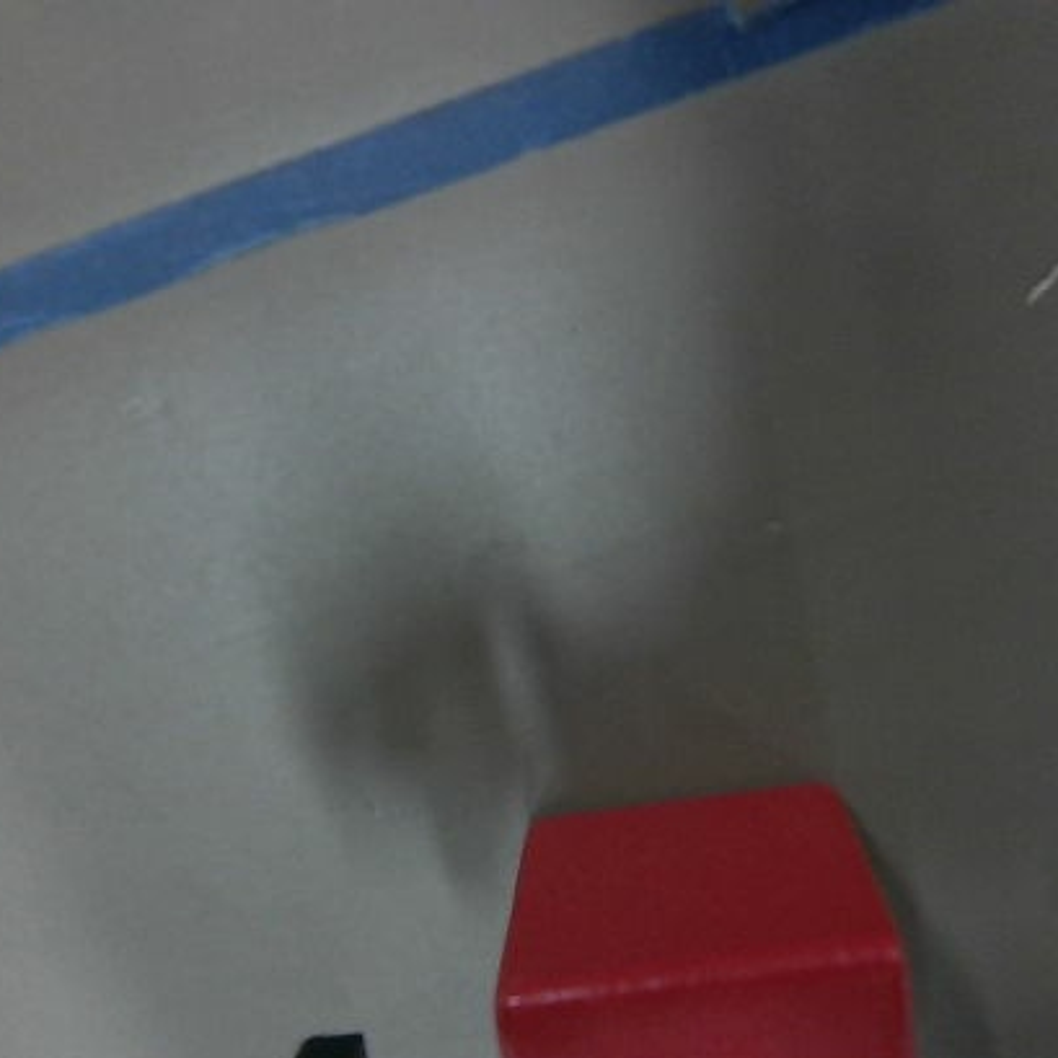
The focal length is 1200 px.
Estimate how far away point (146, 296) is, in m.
0.166
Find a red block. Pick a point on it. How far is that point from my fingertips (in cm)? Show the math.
Where the fingertips would meet: pixel (723, 1055), depth ≈ 16.0 cm
Red block: pixel (707, 1010), depth ≈ 14.3 cm
Ahead = object depth − fingertip depth = 14.3 − 16.0 = -1.7 cm
Right of the fingertips ≈ -0.3 cm
Down from the fingertips ≈ -1.2 cm
Total distance = √(ahead² + right² + down²) = √((-1.7)² + (-0.3)² + (-1.2)²) = 2.1 cm
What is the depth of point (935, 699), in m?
0.183
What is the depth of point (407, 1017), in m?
0.197
